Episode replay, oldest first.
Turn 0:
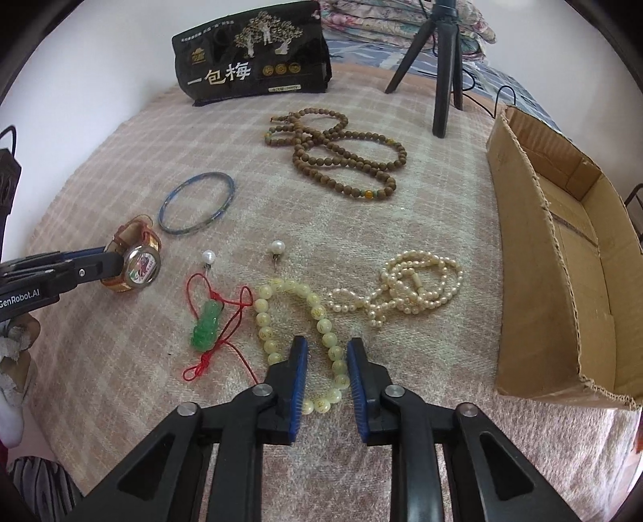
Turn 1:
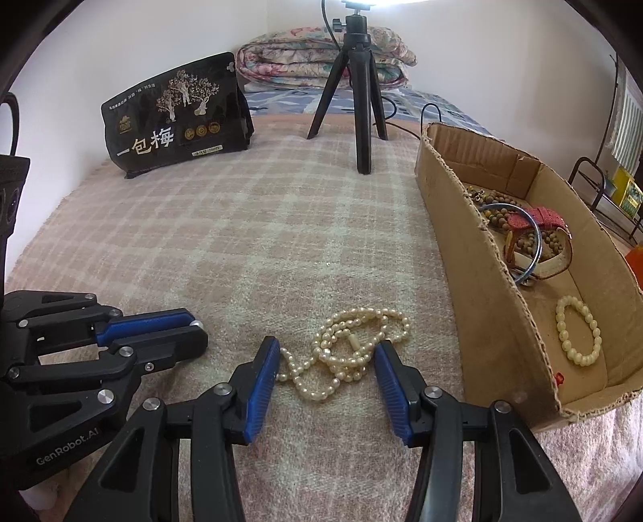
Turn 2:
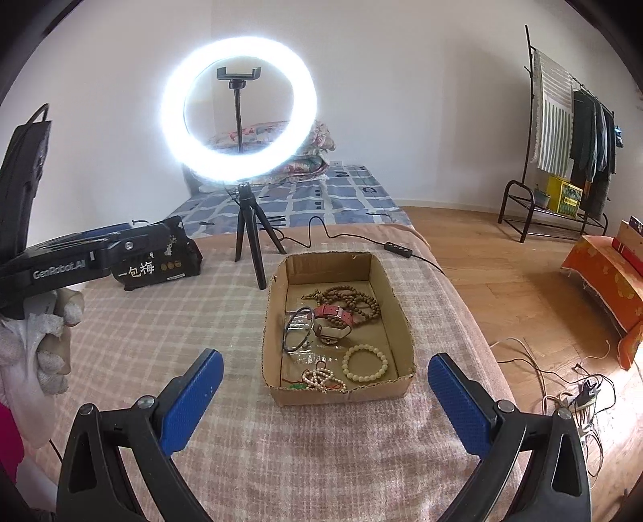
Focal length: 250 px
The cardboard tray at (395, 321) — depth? Roughly 33.3cm from the viewpoint.
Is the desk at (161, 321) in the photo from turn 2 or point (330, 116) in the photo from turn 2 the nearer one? The desk at (161, 321) in the photo from turn 2, it seems.
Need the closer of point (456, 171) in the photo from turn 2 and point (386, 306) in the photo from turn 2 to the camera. It's point (386, 306) in the photo from turn 2.
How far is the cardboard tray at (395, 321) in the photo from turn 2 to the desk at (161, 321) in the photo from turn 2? I get 41.5cm.
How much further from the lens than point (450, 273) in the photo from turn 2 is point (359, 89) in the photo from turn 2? Roughly 21.2cm farther from the camera.
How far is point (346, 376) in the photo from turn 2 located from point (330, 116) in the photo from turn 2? Looks like 163.1cm.
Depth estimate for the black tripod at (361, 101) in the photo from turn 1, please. About 22.0cm from the camera.
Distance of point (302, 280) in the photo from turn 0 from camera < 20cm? Yes.
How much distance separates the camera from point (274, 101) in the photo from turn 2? About 128.7cm.
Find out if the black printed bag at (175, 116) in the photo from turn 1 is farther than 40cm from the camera No.
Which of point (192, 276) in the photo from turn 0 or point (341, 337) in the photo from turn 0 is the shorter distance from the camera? Point (341, 337) in the photo from turn 0 is the nearer one.
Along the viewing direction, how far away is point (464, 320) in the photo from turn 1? Looks like 11.4cm.
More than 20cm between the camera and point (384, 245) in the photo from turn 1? No.
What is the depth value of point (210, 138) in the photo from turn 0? About 22.5cm.
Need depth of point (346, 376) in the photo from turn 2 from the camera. That's 30.2cm.
